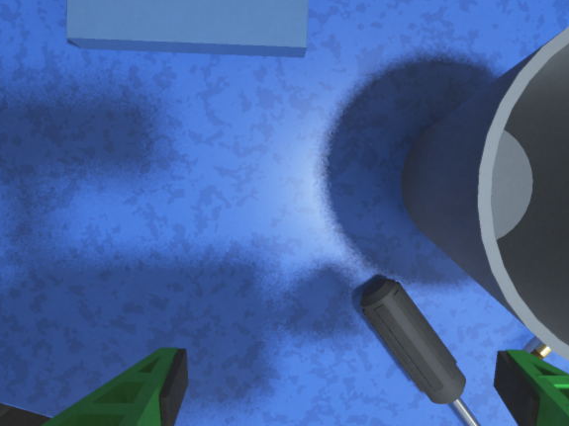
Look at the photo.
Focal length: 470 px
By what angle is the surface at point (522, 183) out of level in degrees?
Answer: 0 deg
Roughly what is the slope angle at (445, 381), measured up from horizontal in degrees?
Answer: 8 deg
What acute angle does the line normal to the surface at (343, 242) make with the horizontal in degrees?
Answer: 90 deg
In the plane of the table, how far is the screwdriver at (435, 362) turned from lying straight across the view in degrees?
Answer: 54 deg
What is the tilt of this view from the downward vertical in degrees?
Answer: 5 deg
